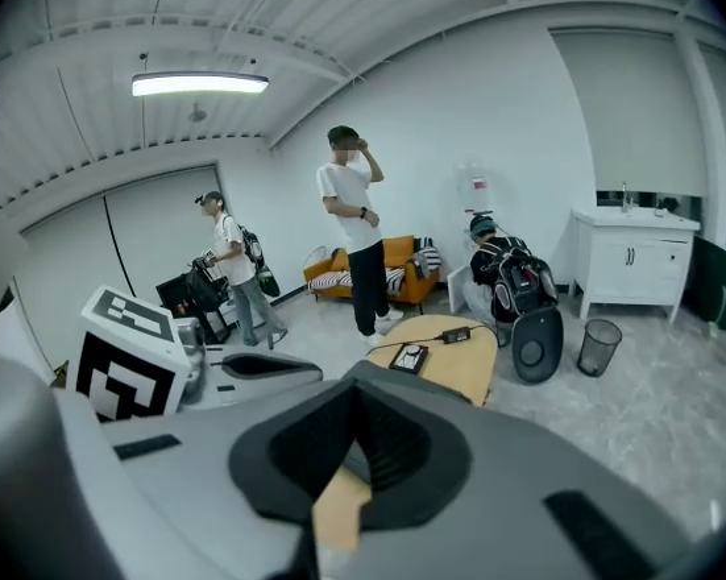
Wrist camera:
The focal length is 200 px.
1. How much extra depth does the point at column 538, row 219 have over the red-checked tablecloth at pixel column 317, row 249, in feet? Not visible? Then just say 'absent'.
absent
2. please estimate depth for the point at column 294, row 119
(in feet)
~7.0 ft
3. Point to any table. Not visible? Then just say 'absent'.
column 456, row 359
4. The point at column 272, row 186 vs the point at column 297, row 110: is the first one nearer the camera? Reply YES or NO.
NO
